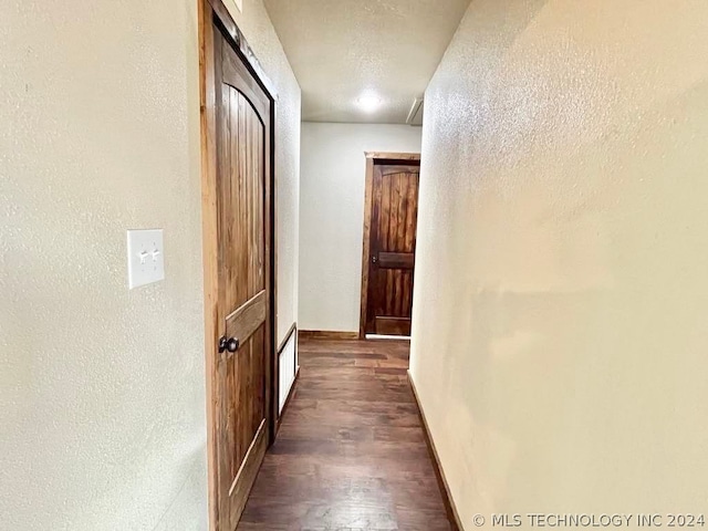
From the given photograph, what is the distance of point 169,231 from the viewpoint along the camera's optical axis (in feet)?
3.21

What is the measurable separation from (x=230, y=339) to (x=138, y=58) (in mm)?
956

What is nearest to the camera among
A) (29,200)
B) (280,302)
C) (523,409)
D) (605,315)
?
(29,200)

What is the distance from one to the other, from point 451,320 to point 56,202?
5.56ft

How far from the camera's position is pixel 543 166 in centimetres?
104

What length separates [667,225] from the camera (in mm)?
626

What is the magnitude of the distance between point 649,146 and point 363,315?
379 centimetres

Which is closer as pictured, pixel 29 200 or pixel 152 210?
pixel 29 200

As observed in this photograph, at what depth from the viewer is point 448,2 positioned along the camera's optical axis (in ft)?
5.89

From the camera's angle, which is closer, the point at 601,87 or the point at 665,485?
the point at 665,485

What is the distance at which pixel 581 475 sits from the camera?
833 millimetres

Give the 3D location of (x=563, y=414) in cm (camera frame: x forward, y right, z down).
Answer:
(91, 50, 36)

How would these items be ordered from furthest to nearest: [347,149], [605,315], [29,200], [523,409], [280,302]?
[347,149] → [280,302] → [523,409] → [605,315] → [29,200]

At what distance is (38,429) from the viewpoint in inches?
23.3

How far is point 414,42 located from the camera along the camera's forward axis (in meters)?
2.20

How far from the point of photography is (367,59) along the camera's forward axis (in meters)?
2.44

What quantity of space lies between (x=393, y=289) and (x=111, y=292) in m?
3.78

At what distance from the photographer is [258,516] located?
1.75m

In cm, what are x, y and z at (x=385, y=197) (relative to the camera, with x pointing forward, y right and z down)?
(426, 35, -76)

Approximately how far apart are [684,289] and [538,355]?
49 centimetres

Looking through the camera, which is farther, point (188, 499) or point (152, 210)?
point (188, 499)

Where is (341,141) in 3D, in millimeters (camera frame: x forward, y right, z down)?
(4148, -139, -1355)

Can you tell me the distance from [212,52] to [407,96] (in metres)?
2.31
